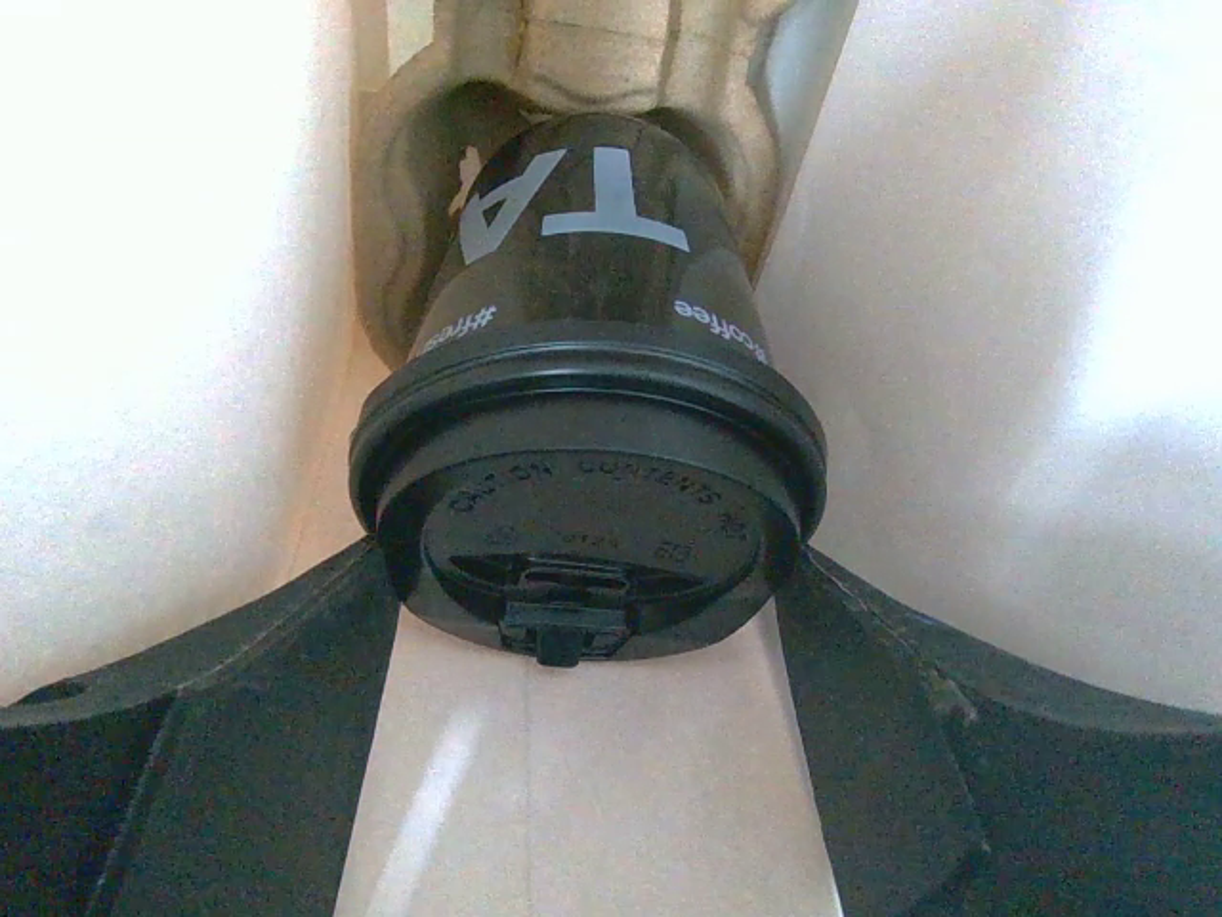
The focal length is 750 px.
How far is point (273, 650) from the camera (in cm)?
9.0
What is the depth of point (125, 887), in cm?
6.6
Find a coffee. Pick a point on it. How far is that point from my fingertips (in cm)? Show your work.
Where the fingertips would meet: at (589, 556), depth ≈ 14.9 cm
Coffee: at (573, 251), depth ≈ 13.4 cm
Forward = object depth − fingertip depth = 13.4 − 14.9 = -1.5 cm
Right of the fingertips ≈ -0.3 cm
Down from the fingertips ≈ -5.6 cm
Distance = √(forward² + right² + down²) = √((-1.5)² + (-0.3)² + (-5.6)²) = 5.8 cm
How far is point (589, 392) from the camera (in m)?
0.111
